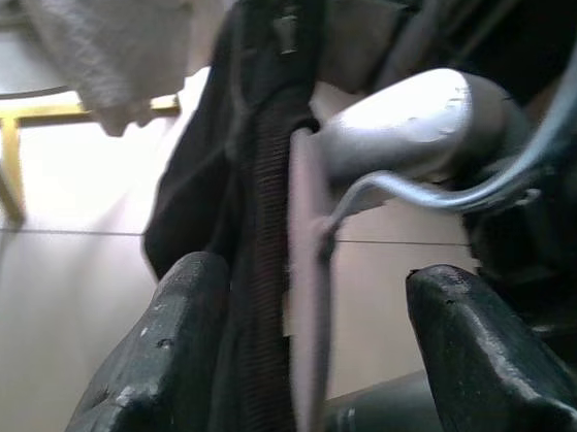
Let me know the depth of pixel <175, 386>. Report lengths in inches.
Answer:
About 2.4in
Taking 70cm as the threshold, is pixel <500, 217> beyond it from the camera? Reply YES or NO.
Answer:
NO
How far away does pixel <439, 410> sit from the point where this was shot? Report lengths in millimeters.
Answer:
About 80mm
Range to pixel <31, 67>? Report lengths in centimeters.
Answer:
About 45.6cm
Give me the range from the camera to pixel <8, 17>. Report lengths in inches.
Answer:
About 18.0in
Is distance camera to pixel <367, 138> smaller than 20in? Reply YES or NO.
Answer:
YES
